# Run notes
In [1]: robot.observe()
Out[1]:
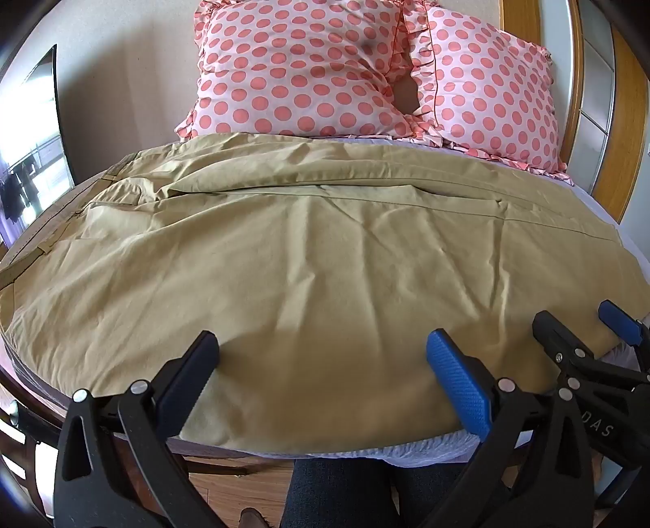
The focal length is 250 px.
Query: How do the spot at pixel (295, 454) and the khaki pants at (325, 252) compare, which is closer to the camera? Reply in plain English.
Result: That's the spot at pixel (295, 454).
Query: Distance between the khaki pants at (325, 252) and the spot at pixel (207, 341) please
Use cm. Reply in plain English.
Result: Best guess: 9.3 cm.
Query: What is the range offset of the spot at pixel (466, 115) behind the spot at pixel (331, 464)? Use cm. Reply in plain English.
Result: 11.0 cm more distance.
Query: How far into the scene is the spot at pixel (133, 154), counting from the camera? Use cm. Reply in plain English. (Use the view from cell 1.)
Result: 34.7 cm.
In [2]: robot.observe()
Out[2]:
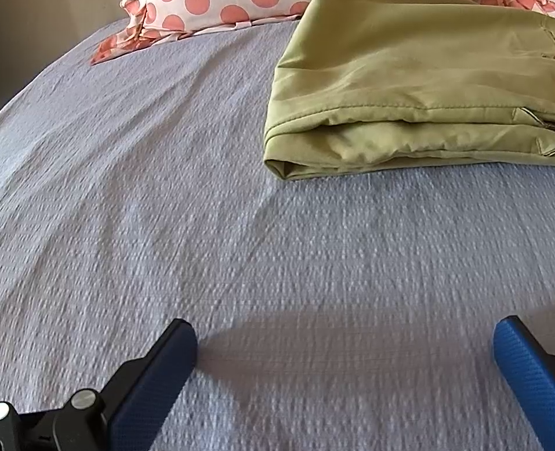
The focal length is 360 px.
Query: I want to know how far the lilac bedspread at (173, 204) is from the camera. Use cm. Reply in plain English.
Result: Estimated at 16.7 cm.
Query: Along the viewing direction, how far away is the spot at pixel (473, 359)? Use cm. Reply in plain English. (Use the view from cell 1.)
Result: That's 7.9 cm.
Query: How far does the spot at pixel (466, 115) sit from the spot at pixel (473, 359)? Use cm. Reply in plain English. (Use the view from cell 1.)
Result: About 47.5 cm.
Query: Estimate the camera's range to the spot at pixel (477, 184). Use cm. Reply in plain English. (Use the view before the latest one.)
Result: About 23.1 cm from the camera.
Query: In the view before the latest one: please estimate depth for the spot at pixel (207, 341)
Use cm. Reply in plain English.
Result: Depth: 9.6 cm.
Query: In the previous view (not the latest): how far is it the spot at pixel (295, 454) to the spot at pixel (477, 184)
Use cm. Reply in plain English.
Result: The distance is about 29.1 cm.
